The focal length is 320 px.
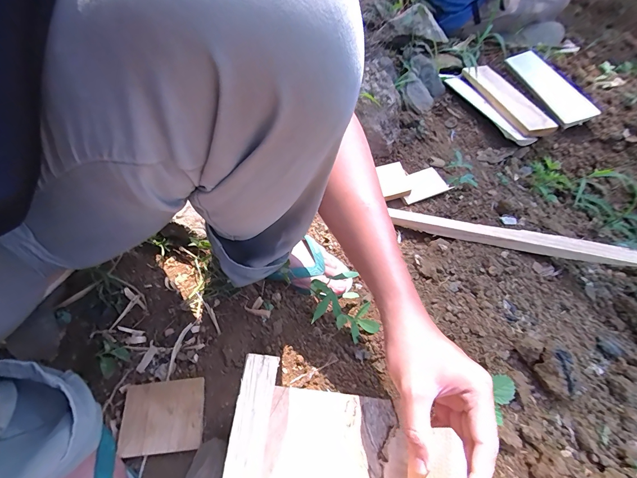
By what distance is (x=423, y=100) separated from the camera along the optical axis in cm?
98.7

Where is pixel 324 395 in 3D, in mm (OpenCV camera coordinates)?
(6, 175, 355)

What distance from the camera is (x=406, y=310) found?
0.979 feet

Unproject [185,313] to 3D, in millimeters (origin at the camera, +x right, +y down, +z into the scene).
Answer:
(-206, 116, 495)

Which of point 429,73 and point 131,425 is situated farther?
point 429,73

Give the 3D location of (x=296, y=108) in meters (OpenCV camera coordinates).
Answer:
(-0.010, -0.060, 0.147)

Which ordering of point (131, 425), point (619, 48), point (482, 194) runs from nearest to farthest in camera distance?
point (131, 425)
point (482, 194)
point (619, 48)

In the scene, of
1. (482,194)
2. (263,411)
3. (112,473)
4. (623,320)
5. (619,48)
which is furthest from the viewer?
(619,48)

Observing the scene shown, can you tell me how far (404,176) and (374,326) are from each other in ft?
1.284

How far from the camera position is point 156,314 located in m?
0.499

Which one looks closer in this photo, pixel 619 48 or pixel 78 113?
pixel 78 113

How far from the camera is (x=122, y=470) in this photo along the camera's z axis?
35.9 centimetres

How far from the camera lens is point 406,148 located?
0.790 m

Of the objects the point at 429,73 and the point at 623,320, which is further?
the point at 429,73

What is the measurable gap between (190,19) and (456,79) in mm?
1217

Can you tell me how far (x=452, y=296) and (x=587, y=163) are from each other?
27.79 inches

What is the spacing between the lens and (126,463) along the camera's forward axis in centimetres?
37.7

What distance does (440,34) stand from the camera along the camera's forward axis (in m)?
1.162

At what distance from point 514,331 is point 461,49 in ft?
3.669

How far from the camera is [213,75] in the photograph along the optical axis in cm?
12.2

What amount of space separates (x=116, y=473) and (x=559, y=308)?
58.9 cm

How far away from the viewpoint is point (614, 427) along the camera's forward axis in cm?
35.6

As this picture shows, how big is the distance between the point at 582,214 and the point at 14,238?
1118mm
